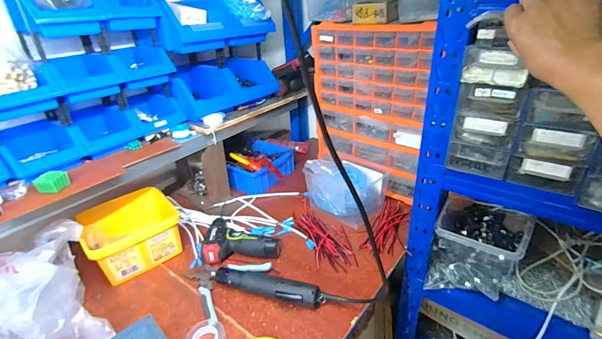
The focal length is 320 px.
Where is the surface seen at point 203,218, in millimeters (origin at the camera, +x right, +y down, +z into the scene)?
(-264, 131, 856)

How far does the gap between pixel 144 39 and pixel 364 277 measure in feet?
2.577

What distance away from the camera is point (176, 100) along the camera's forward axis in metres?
0.813

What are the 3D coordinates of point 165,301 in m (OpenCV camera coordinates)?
(-0.271, 0.262, 0.632)

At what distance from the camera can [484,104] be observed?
523mm

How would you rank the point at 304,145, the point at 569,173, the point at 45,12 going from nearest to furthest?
1. the point at 569,173
2. the point at 45,12
3. the point at 304,145

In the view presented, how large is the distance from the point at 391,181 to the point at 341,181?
7.66 inches

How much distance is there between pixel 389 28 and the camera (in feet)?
2.301

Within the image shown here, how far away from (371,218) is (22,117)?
31.36 inches

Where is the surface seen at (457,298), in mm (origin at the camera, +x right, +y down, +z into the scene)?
(355, 293, 720)

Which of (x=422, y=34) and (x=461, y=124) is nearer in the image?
(x=461, y=124)

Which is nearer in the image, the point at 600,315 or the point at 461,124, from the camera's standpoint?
the point at 461,124

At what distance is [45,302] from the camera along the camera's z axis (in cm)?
48.3

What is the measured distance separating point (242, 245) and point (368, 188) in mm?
336

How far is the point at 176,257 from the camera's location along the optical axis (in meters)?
0.746

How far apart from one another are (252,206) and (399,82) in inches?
20.10

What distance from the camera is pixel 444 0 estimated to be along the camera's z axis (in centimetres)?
48.7

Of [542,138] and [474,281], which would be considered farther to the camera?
[474,281]

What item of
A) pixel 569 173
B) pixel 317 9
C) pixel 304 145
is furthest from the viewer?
pixel 304 145

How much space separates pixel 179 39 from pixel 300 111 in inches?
22.67

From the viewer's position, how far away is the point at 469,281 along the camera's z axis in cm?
69.0

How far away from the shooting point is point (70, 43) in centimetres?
69.8

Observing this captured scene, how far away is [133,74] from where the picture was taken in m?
0.709
